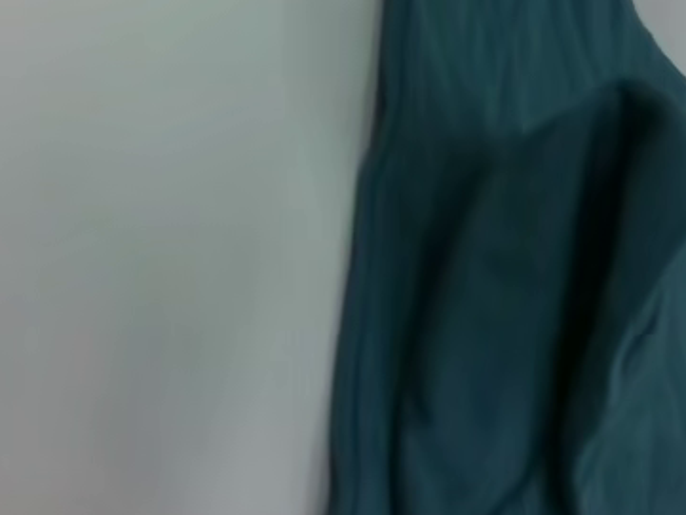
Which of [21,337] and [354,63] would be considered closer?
[21,337]

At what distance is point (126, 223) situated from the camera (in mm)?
214

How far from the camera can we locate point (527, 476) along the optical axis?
29.5 centimetres

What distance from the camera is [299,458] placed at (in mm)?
247

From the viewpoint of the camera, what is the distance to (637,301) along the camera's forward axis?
0.916 ft

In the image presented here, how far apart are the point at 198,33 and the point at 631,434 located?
24.1cm

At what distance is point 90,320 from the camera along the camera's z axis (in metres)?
0.200

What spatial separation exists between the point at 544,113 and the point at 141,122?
22.5cm

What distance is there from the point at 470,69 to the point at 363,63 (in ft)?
0.208

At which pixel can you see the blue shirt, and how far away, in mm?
(515,354), 292 mm

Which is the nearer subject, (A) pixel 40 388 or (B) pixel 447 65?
(A) pixel 40 388

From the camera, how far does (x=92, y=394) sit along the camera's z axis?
7.76 inches

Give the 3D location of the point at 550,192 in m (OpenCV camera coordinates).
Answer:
(0.051, -0.016, 0.290)

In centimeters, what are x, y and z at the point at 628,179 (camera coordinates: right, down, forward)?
(6.8, -1.9, 28.5)

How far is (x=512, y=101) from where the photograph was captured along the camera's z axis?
1.288 ft

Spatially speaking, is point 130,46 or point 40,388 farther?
point 130,46

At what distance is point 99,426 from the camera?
0.197 metres
